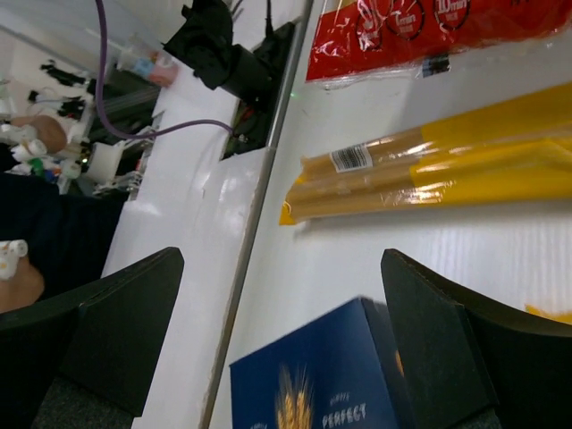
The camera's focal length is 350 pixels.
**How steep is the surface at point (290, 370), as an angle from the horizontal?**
Approximately 4°.

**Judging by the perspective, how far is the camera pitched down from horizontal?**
Approximately 38°.

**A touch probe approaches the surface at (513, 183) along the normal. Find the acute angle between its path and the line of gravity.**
Approximately 17°.

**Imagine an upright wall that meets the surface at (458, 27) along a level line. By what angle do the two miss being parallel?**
Approximately 41°.

